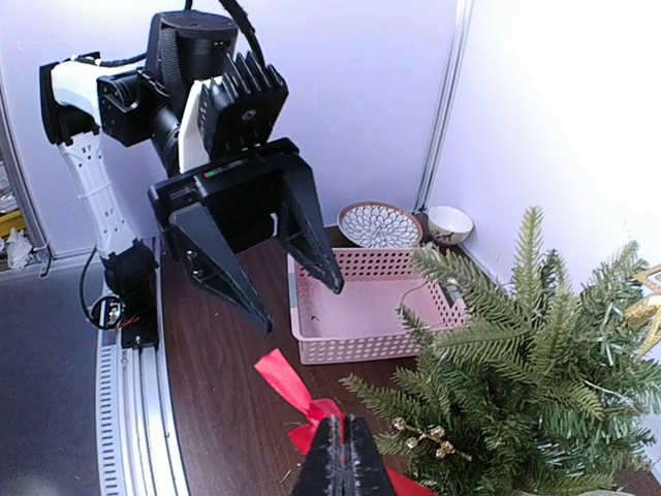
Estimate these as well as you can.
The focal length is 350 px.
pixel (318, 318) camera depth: 624 mm
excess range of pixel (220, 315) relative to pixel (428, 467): 382 mm
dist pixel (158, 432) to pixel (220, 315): 245 mm
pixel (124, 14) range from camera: 449 mm
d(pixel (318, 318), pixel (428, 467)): 415 mm
